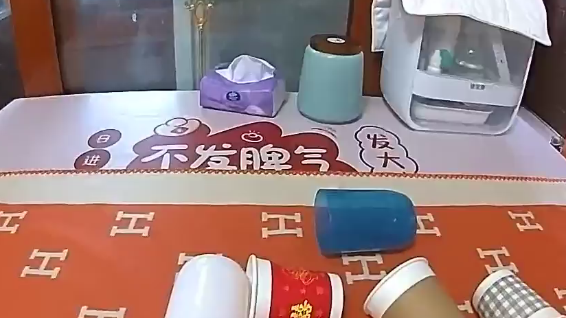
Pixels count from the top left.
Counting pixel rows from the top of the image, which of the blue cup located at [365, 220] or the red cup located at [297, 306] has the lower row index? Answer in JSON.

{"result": "the blue cup"}

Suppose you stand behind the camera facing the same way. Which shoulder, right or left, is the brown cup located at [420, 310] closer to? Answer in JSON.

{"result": "right"}

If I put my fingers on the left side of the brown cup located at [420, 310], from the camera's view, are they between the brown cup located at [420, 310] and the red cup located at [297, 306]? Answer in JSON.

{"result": "yes"}

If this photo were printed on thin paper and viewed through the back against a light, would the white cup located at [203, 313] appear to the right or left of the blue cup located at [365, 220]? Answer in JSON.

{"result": "right"}

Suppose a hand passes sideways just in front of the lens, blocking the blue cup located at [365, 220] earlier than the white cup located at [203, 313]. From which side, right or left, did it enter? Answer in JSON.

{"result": "right"}

